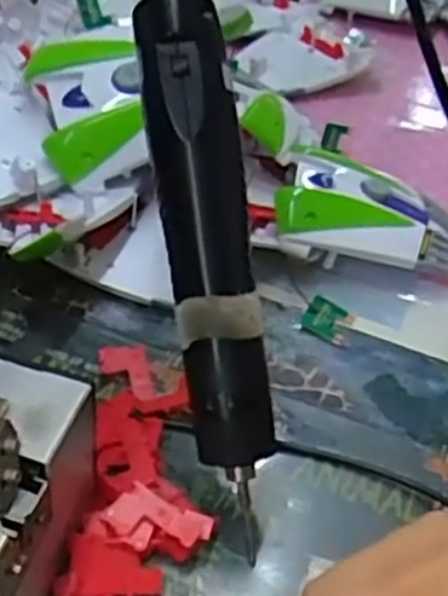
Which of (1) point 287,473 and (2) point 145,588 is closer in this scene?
(2) point 145,588

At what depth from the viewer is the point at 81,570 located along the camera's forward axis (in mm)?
329

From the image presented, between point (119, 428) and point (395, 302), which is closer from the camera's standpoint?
point (119, 428)

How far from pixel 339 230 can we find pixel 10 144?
19.0 centimetres

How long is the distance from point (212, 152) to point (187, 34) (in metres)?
0.049

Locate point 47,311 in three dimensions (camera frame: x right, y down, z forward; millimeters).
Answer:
(-96, 7, 450)

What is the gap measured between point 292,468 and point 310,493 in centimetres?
1.6

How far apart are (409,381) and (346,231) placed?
0.088 metres

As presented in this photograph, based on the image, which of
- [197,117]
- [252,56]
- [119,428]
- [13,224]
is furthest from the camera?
[252,56]

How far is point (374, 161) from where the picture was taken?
577mm

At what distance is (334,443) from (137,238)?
16.4cm

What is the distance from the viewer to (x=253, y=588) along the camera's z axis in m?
0.346

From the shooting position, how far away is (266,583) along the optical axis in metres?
0.348

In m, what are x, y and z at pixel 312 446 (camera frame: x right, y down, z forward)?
(0.042, 0.070, 0.397)

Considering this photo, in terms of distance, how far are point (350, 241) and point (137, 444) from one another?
0.551 feet

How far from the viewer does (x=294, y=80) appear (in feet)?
2.078

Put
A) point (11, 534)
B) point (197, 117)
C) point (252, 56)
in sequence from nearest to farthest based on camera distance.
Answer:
point (11, 534), point (197, 117), point (252, 56)

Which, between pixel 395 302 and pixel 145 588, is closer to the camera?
pixel 145 588

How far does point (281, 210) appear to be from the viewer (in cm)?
47.2

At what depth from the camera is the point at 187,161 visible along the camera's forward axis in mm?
334

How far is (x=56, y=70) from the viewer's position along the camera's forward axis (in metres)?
0.464

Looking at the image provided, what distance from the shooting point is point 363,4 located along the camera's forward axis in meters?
0.730

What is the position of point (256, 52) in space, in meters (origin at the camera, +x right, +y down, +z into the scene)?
(0.025, -0.191, 0.635)
